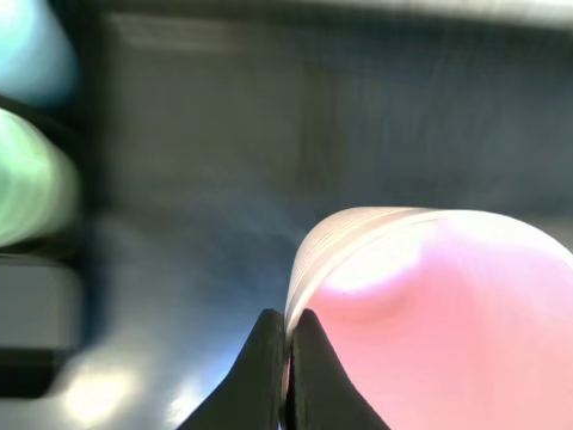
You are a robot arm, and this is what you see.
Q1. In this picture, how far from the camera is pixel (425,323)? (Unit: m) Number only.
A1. 0.136

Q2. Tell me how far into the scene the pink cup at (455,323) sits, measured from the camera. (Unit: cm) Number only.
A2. 12.9

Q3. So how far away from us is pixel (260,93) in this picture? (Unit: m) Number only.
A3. 0.342

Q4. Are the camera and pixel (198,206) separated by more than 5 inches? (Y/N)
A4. Y.

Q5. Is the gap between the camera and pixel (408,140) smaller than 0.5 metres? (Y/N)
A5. Y.

